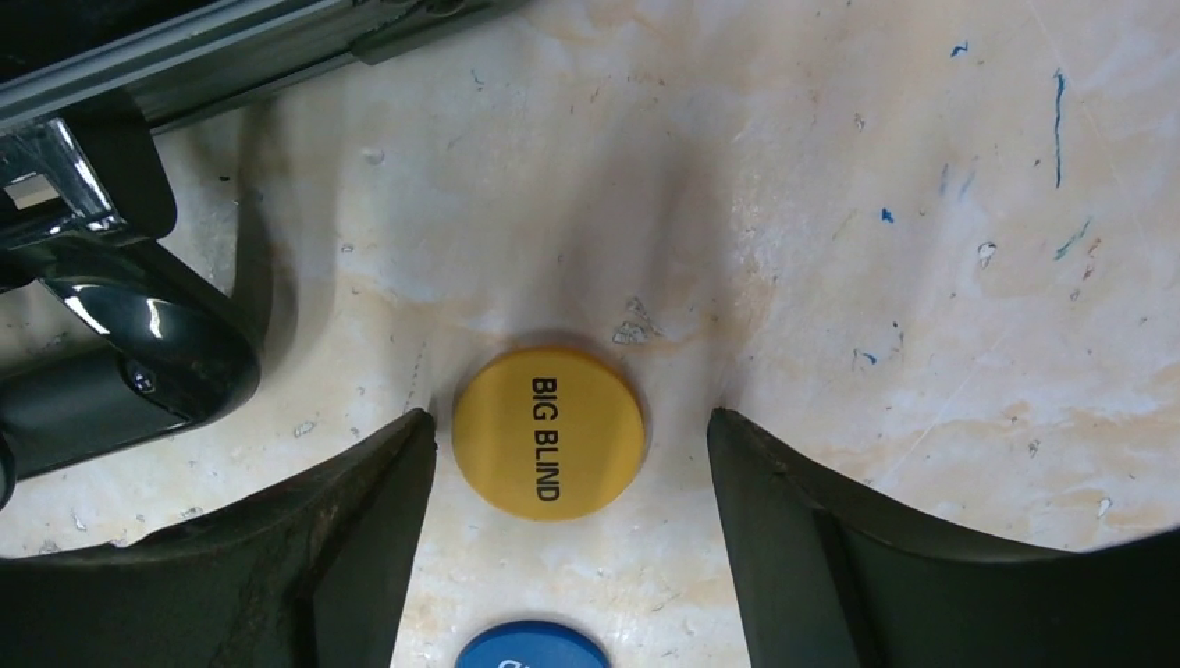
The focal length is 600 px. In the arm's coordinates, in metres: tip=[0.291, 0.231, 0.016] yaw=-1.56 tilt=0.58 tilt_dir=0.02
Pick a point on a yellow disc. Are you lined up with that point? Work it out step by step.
Yellow disc: pixel (547, 434)
Where the gripper would land: (574, 420)
Gap right in the image: about -0.006 m
Gap up in the image: about -0.003 m
Image right, in the arm's axes = (cos(yaw), sin(yaw)) = (cos(-1.56), sin(-1.56)) = (0.011, -1.000)
Image up, in the arm's axes = (-sin(yaw), cos(yaw)) = (1.000, 0.011)
Move = gap right * image right + gap up * image up = -0.006 * (0.011, -1.000) + (-0.003) * (1.000, 0.011) = (-0.003, 0.006) m
Goal = tip + move = (0.291, 0.231) + (-0.003, 0.006) = (0.288, 0.237) m
Distance to move = sqrt((-0.003)^2 + 0.006^2) = 0.007 m
Lined up (within 0.02 m)? 0.007 < 0.02, so yes
